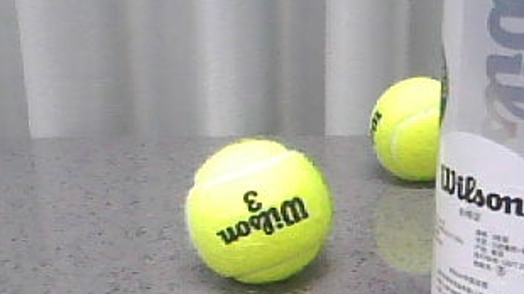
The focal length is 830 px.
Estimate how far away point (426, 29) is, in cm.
67.4
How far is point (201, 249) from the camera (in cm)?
37.7
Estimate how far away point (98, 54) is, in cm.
64.4
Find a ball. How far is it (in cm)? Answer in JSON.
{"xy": [257, 205], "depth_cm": 36.4}
